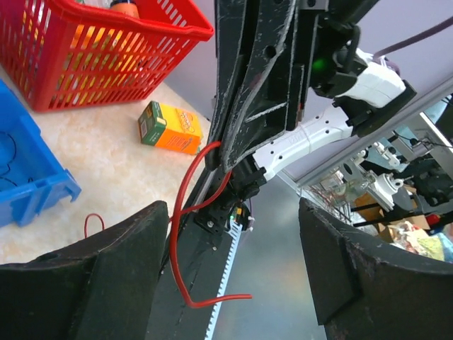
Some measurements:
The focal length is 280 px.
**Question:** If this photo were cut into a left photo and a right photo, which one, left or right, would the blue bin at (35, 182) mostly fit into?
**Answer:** Left

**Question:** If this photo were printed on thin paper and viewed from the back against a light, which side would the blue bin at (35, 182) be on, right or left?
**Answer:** Right

